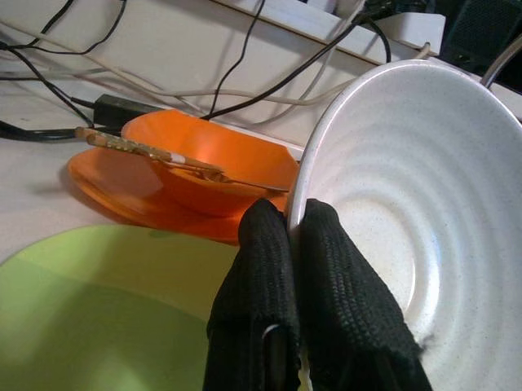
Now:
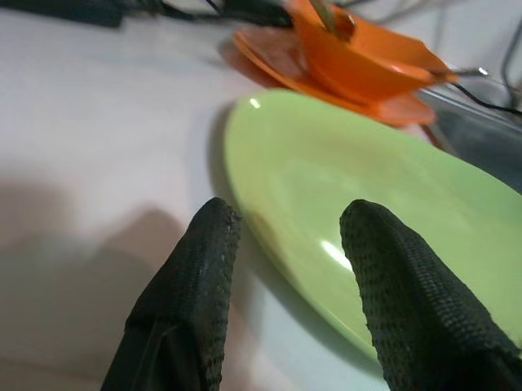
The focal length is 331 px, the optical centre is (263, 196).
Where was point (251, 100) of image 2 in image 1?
[45, 245]
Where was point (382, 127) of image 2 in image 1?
[226, 246]
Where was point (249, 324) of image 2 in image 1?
out of view
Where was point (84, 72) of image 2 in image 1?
out of view
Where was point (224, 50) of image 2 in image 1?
[65, 174]
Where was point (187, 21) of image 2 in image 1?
[33, 144]
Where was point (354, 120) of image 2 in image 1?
[191, 244]
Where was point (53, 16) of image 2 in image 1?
out of view
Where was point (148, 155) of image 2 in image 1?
out of view
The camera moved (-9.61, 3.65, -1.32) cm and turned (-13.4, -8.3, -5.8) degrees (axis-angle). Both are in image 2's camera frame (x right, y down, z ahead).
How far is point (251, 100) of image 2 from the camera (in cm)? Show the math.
In image 1: (45, 245)
Lens distortion: small
Corrected for the turn = (45, 245) rotated by (13.4, 8.3, 5.8) degrees = (108, 148)
Parallax in x = 108 - 251 = -143 px
Pixels from centre = 108 - 263 = -155 px
Depth = (focal length * move right - pixels from centre * move ahead) / parallax = (331 * (-9.61) - (-155) * (-1.32)) / (-143) = (-3180.91 - 204.6) / (-143) = -3385.51 / (-143) = 23.7 cm
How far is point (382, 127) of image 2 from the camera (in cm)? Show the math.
In image 1: (226, 246)
Lens distortion: small
Corrected for the turn = (226, 246) rotated by (13.4, 8.3, 5.8) degrees = (273, 167)
Parallax in x = 273 - 382 = -109 px
Pixels from centre = 273 - 263 = 10 px
Depth = (focal length * move right - pixels from centre * move ahead) / parallax = (331 * (-9.61) - 10 * (-1.32)) / (-109) = (-3180.91 - (-13.2)) / (-109) = -3167.71 / (-109) = 29.1 cm
